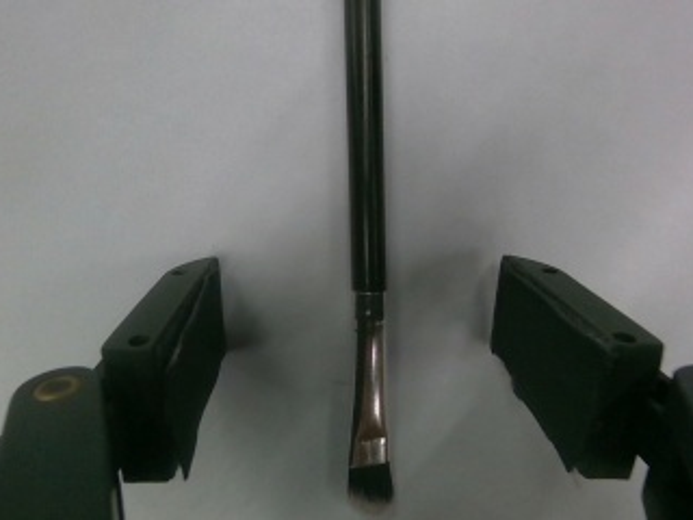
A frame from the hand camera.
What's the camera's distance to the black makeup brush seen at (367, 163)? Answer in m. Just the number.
0.100
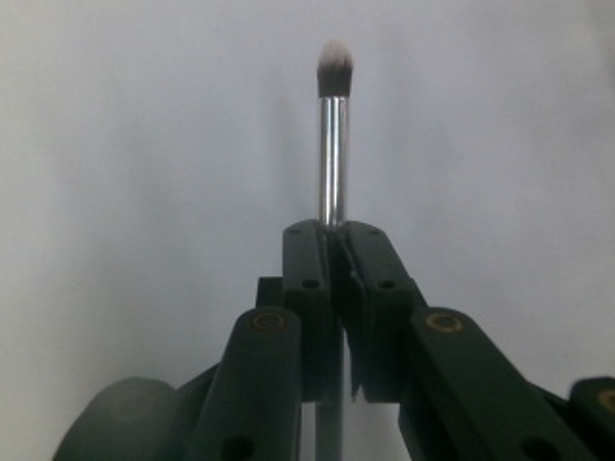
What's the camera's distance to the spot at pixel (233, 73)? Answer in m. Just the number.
0.142
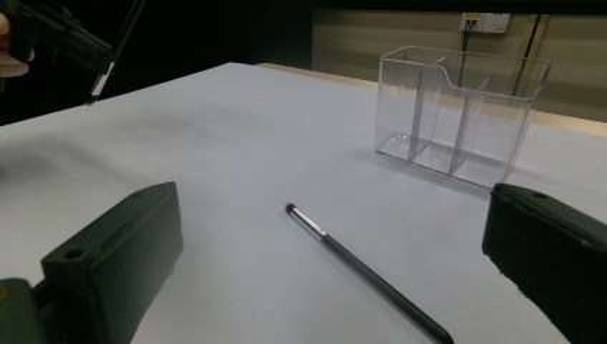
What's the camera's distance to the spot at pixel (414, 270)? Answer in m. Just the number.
0.209
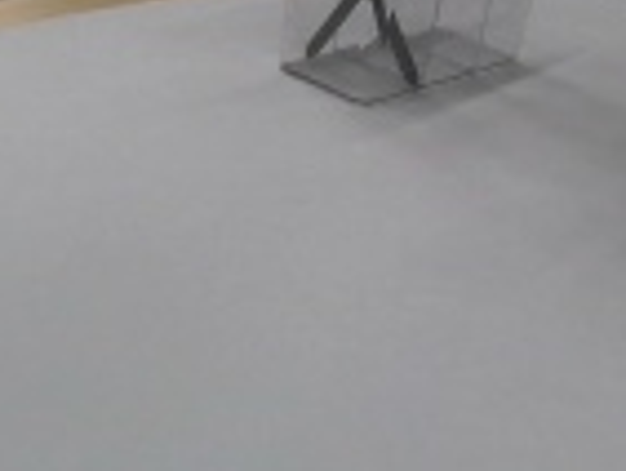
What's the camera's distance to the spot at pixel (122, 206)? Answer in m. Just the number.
0.346
